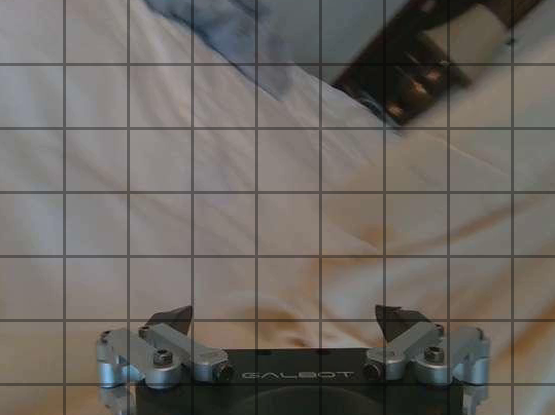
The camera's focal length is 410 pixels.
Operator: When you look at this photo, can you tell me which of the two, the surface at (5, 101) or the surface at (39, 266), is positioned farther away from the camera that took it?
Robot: surface at (5, 101)
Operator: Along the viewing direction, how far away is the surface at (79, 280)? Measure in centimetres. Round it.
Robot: 27
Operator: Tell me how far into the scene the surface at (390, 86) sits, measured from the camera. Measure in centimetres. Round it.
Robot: 361
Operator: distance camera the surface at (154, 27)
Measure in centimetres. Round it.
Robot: 69
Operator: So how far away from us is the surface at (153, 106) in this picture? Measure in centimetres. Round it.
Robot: 50
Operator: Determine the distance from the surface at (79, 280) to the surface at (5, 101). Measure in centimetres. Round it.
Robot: 18
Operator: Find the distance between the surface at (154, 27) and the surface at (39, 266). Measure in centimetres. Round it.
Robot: 56
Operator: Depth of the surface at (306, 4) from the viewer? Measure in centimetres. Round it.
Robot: 331
